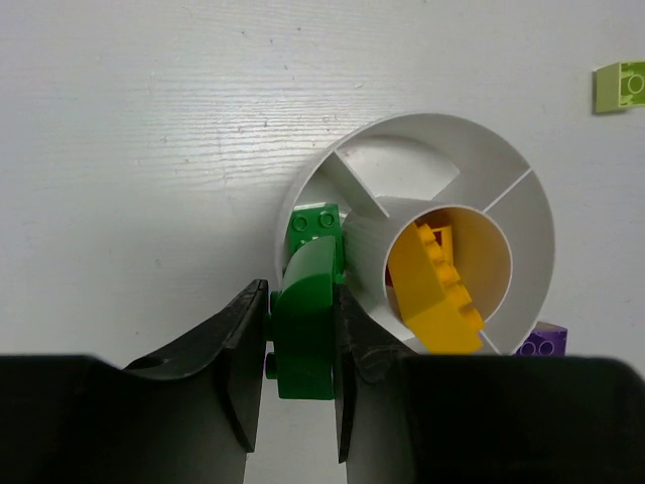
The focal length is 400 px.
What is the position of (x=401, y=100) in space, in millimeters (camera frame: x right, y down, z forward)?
(62, -103, 280)

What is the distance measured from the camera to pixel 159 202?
0.266 metres

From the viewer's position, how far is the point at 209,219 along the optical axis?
0.893 feet

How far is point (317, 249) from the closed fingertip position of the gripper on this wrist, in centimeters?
1.9

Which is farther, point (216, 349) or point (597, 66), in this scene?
point (597, 66)

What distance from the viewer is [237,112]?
26.5cm

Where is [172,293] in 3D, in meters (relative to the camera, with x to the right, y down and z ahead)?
(-0.099, 0.034, 0.276)

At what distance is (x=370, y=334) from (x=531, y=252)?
0.549ft

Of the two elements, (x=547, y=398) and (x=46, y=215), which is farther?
(x=46, y=215)

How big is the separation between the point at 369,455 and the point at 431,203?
0.132 metres

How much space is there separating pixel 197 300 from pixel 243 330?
0.194m

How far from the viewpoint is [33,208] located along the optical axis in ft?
0.836

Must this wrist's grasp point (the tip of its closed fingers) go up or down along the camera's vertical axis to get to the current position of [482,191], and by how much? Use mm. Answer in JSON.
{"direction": "up", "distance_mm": 47}

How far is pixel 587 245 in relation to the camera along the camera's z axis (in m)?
0.320

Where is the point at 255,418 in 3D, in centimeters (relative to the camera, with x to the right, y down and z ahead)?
(-1.8, 5.2, 11.9)

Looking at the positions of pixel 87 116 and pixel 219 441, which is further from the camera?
pixel 87 116

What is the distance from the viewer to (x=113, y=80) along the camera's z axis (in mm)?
251

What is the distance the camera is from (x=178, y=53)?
0.834ft

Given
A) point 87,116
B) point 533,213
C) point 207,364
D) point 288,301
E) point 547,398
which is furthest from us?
point 87,116

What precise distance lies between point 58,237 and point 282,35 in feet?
0.656

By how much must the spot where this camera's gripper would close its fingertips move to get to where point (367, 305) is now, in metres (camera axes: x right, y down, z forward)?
(0.033, 0.014, 0.058)

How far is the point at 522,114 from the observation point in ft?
0.969

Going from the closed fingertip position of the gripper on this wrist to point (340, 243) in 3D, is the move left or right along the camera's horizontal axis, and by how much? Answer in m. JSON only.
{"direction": "right", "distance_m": 0.020}

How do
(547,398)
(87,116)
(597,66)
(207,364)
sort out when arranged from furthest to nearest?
1. (597,66)
2. (87,116)
3. (207,364)
4. (547,398)

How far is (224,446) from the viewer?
8.0 centimetres

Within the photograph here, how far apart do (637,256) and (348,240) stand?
0.893ft
